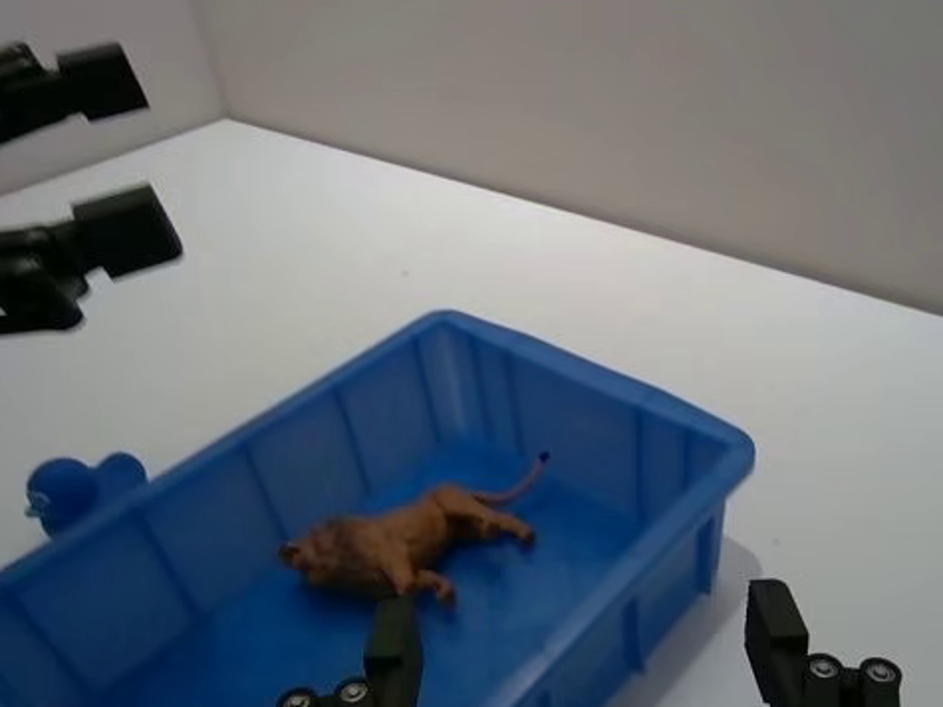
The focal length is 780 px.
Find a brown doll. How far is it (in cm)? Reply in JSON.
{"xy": [407, 537], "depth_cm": 32.5}
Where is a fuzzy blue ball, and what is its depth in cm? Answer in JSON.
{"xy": [78, 485], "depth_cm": 35.8}
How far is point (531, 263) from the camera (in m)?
0.56
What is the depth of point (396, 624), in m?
0.17
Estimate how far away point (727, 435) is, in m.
0.29
